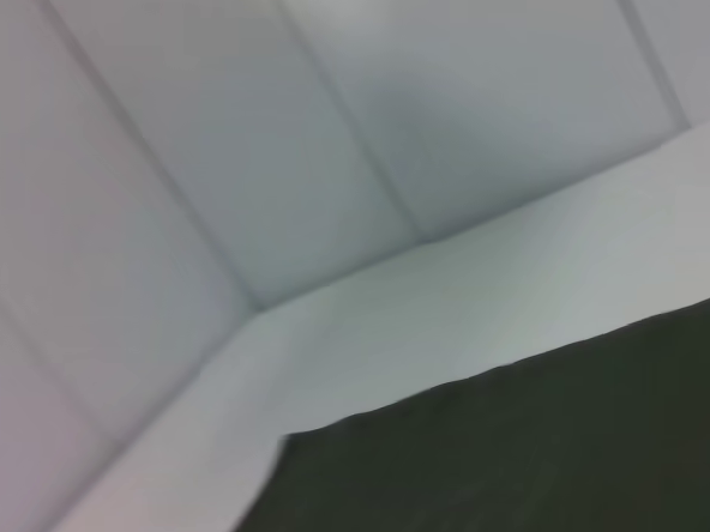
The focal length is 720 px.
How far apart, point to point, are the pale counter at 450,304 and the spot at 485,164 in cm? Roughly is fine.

27

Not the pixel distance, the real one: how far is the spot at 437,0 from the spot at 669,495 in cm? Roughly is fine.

72

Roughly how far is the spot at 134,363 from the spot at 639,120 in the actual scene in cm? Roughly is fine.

80

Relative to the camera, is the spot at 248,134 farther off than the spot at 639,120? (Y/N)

Y

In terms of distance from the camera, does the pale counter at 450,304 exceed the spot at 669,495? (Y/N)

Y

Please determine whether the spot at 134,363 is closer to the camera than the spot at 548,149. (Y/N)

N

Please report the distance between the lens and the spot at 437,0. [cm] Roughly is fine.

93

